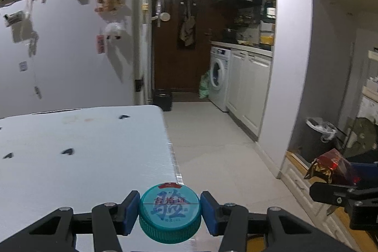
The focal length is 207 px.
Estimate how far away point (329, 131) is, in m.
1.072
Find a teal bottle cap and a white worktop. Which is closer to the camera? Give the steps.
Teal bottle cap: pixel (170, 219), depth ≈ 11.7 cm
White worktop: pixel (60, 167), depth ≈ 34.3 cm
Depths: 11.7 < 34.3
Closer to the camera: teal bottle cap
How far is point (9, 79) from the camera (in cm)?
93.2
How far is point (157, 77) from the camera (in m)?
3.091
